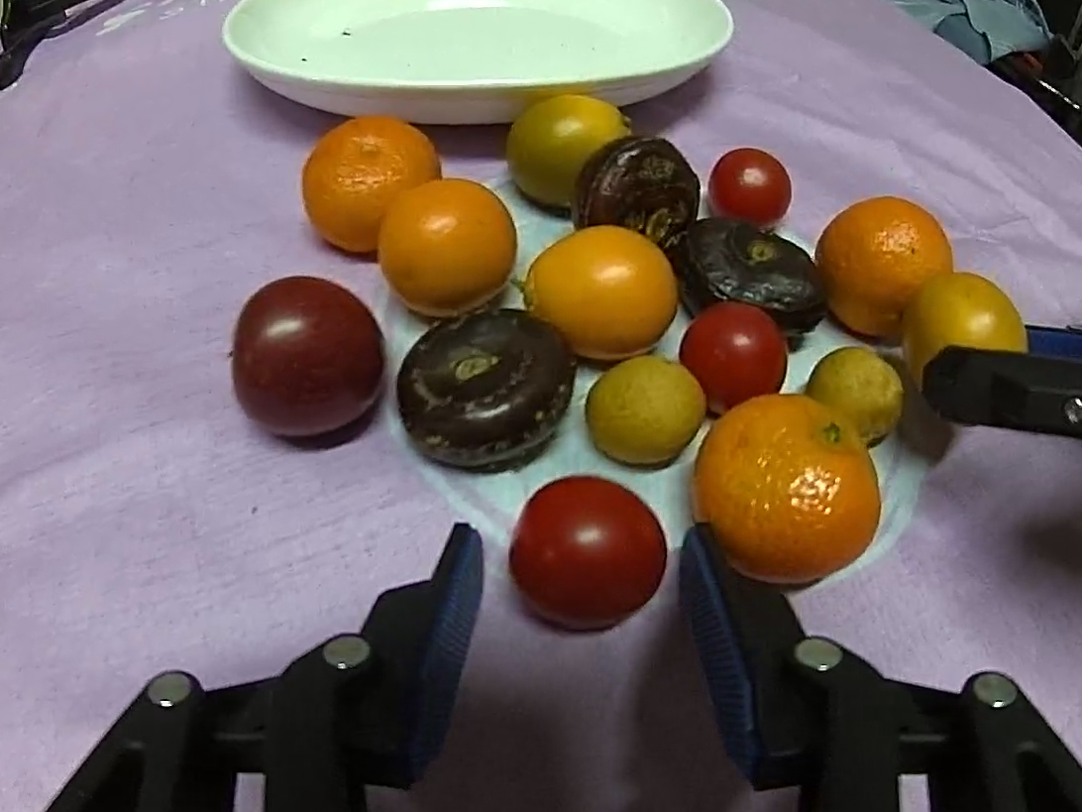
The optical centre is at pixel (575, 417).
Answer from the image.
**What are the camera-frame x, y, z coordinates of the mandarin, in inches? The axes are x right, y down, z forward.**
(1.6, 0.8, 4.4)

